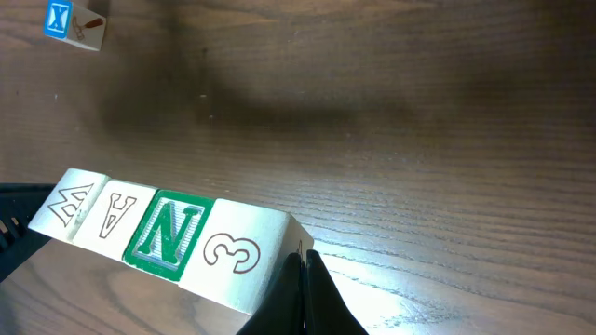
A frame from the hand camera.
<question>How far is the surface at (474,117) from me, looking through this camera?
Options: 12.1 inches | 6.7 inches | 3.7 inches | 2.1 inches</question>
<answer>6.7 inches</answer>
<question>What's the camera's distance to the surface at (468,172)?
Options: 6.8 inches | 12.6 inches</question>
<answer>6.8 inches</answer>
<question>Which object has the greater depth, the surface at (121,41) or the surface at (355,221)?
Options: the surface at (121,41) | the surface at (355,221)</question>
<answer>the surface at (121,41)</answer>
<question>Any idea how far the surface at (468,172) is from the surface at (474,117)?
Options: 1.2 inches | 2.7 inches</question>
<answer>1.2 inches</answer>
<question>Which is further off, the surface at (425,133) or the surface at (21,47)?
Options: the surface at (21,47) | the surface at (425,133)</question>
<answer>the surface at (21,47)</answer>
<question>What distance is the surface at (522,93) from the camera at?
Options: 9.4 inches | 4.4 inches | 6.4 inches | 13.8 inches</question>
<answer>6.4 inches</answer>
